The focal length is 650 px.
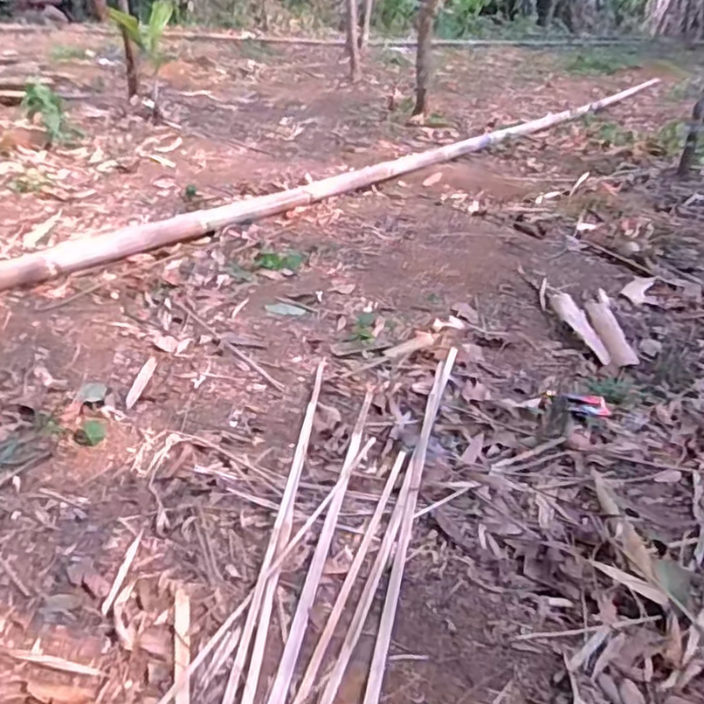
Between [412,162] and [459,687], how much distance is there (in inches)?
92.86

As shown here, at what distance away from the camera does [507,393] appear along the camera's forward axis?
131.8 cm

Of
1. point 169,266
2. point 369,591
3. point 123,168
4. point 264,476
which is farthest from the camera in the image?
point 123,168

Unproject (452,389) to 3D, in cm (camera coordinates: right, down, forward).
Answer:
(20.2, 7.5, 130.4)

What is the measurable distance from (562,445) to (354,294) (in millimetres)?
698

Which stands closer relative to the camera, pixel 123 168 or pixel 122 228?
pixel 122 228

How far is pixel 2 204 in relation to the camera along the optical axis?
2.048 meters

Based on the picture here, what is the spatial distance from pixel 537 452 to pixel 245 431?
0.519 meters

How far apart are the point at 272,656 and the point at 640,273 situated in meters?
1.554

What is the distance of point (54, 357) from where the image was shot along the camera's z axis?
4.289ft

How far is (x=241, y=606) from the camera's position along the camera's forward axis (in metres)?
0.814

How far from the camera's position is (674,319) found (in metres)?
1.638

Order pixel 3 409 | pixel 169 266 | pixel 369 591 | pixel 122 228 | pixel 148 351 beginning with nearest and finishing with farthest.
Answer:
pixel 369 591 < pixel 3 409 < pixel 148 351 < pixel 169 266 < pixel 122 228

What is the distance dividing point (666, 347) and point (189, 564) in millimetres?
1185

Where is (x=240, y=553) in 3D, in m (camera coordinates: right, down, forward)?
(-0.154, 0.279, 0.896)

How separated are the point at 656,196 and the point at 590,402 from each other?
1.608 metres

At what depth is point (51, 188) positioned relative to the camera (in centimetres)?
223.2

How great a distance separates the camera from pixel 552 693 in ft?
2.473

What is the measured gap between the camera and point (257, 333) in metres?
1.462

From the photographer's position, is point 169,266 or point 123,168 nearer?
point 169,266

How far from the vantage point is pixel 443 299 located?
1632mm

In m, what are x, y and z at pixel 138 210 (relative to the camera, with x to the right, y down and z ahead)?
(-0.691, -0.457, 2.091)
